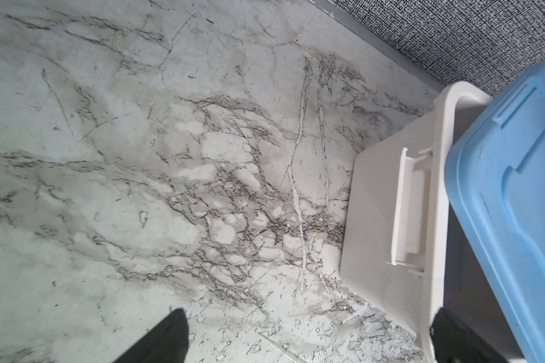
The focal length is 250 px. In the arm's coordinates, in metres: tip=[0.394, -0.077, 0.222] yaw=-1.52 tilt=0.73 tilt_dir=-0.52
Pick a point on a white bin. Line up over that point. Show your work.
White bin: pixel (402, 246)
Spot straight below the gripper: (224, 252)
Offset right in the picture ≈ 0.128 m
Offset up in the picture ≈ 0.015 m
Picture right, in the arm's axes = (cos(yaw), sin(yaw)) = (cos(-1.52), sin(-1.52)) = (0.051, -0.999)
Picture up, in the arm's axes = (-sin(yaw), cos(yaw)) = (0.999, 0.051)
Move = offset right · picture right + offset up · picture up = 0.128 · (0.051, -0.999) + 0.015 · (0.999, 0.051) = (0.022, -0.127) m
Target = tip + move = (0.394, -0.077) + (0.022, -0.127) = (0.416, -0.204) m
Distance to move = √(0.022² + (-0.127)²) = 0.129 m
Lined up before moving (within 0.02 m)? 0.129 ≥ 0.02, so no
